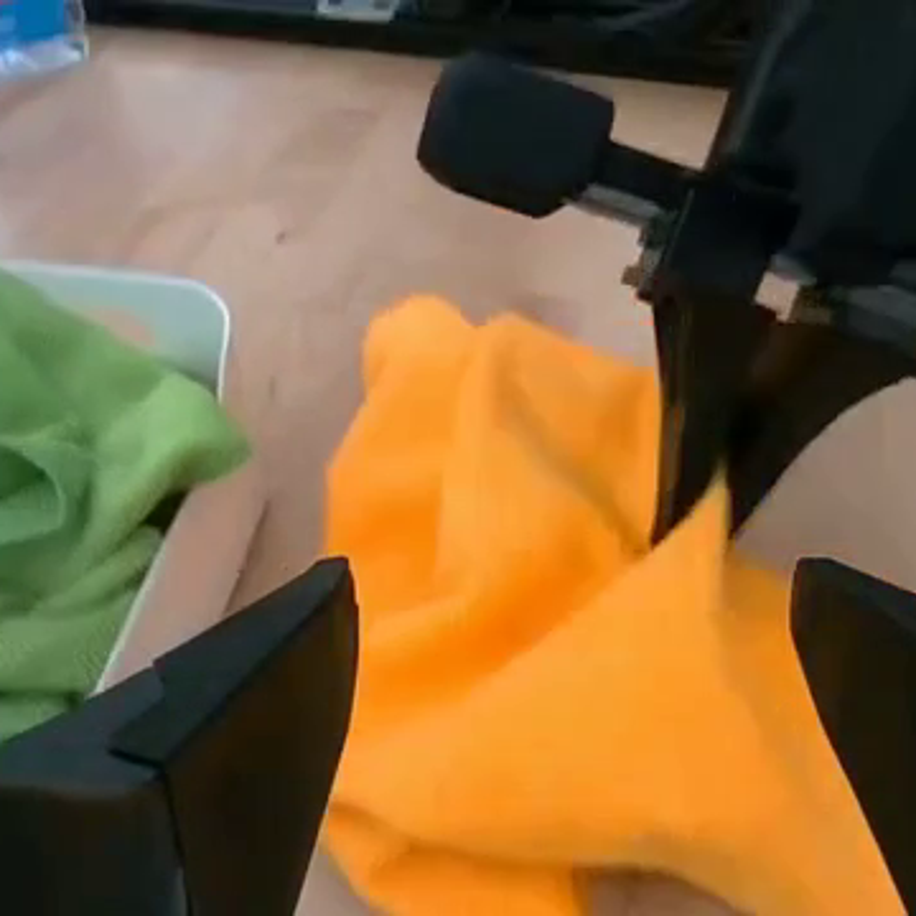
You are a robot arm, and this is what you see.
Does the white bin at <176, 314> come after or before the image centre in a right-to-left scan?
after

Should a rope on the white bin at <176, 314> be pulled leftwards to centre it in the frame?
no

